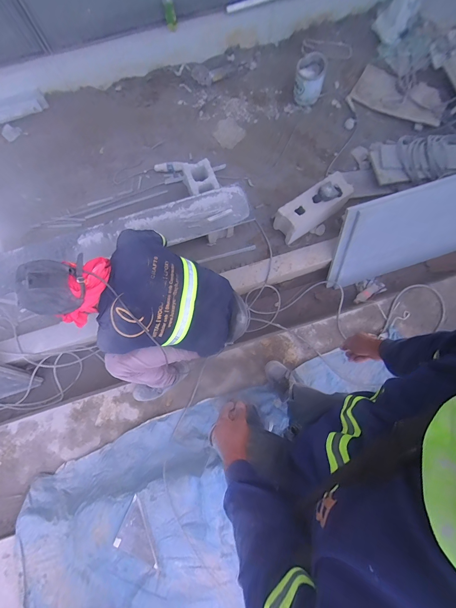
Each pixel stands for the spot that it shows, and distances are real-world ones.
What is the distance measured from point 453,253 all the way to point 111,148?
2.19 meters

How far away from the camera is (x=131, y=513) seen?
119.4cm

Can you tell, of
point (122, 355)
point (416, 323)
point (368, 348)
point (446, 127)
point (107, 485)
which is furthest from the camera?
point (446, 127)

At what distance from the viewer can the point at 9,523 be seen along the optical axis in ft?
4.17

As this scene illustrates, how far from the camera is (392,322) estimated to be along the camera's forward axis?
1498 millimetres

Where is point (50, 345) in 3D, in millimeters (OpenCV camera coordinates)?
(-939, 221, 1442)

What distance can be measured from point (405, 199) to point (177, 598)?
6.497 ft

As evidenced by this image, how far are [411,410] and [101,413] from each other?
4.780 ft

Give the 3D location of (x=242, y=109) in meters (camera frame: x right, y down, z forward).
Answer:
(0.085, -1.177, 1.651)

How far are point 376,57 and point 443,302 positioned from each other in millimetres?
1656

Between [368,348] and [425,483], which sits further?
[368,348]

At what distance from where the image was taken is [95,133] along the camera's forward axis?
65.04 inches

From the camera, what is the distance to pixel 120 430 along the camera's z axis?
135.9 cm

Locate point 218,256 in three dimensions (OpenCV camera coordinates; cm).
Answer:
(-5.2, -25.2, 145.7)

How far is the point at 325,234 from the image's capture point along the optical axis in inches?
59.99

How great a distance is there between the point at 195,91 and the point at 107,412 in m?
1.95

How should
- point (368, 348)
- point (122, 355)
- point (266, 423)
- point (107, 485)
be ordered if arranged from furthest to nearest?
point (107, 485)
point (266, 423)
point (122, 355)
point (368, 348)

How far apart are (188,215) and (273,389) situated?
3.217 feet

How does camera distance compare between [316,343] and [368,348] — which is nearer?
[368,348]

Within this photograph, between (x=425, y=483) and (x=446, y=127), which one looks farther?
(x=446, y=127)

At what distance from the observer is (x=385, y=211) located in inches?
50.37

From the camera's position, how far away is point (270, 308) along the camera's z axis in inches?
65.07

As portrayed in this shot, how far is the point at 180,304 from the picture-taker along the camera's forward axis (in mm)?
919
